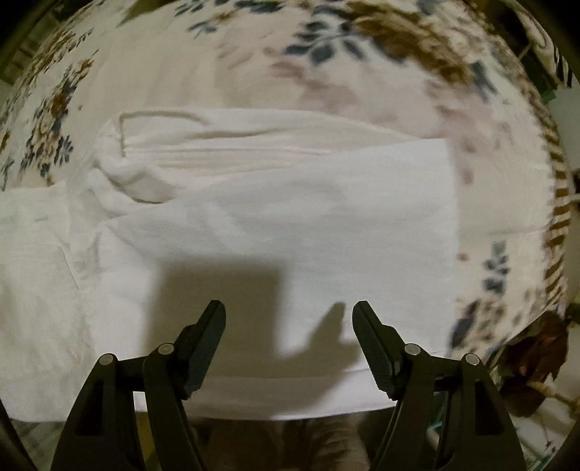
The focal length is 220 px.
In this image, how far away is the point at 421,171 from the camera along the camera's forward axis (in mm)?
118

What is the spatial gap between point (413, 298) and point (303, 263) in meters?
0.083

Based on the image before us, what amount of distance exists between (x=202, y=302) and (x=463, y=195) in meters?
0.199

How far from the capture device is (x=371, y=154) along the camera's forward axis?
0.384 feet

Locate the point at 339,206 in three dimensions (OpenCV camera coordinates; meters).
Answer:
(0.032, -0.022, 0.120)

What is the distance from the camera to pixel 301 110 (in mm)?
116

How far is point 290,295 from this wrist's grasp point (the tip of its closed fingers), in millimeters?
8

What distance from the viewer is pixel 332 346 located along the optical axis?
0.451ft

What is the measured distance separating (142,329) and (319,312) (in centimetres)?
13.3

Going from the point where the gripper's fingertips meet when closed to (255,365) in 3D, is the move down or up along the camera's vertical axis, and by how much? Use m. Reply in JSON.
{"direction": "down", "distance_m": 0.047}

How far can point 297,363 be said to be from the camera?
13.8 centimetres

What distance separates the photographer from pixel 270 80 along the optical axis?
116 millimetres

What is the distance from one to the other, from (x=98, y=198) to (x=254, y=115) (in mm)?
125

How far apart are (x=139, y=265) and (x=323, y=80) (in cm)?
17.6

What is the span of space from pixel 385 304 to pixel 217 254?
114 millimetres

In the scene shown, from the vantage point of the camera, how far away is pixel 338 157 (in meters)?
0.117

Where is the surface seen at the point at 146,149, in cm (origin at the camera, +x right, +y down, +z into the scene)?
(-9.1, -6.4, 11.8)

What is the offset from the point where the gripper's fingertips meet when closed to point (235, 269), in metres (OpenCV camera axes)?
(-0.030, -0.022, 0.004)

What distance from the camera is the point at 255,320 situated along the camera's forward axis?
136 millimetres

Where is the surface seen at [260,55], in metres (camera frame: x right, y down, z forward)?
(-0.016, -0.135, 0.115)

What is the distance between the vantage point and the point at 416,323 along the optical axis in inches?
5.45

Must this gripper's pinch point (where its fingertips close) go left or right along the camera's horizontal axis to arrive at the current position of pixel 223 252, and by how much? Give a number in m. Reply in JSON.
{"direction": "left", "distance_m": 0.036}
